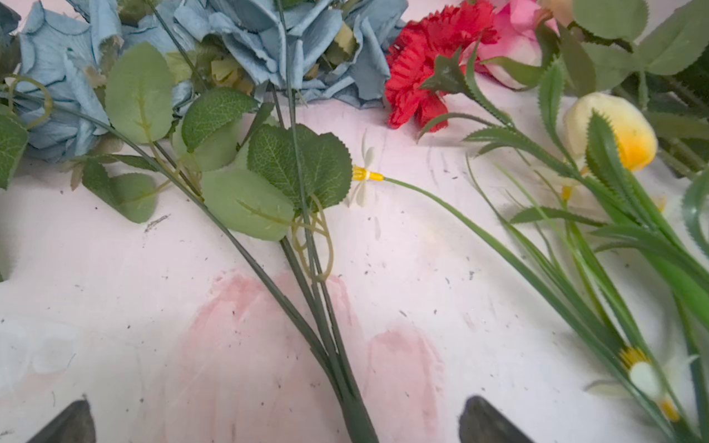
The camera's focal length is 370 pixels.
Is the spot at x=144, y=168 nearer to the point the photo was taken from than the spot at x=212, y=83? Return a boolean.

True

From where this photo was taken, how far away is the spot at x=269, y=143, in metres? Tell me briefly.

I'd estimate 0.181 m.

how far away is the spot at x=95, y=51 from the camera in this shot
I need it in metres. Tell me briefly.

It's roughly 0.171 m from the lens.

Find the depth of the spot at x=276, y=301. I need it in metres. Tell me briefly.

The depth is 0.167 m.

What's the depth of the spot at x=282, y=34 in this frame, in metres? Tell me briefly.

It's 0.182 m away.

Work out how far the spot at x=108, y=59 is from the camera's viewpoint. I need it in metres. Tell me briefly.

Somewhere near 0.175 m.

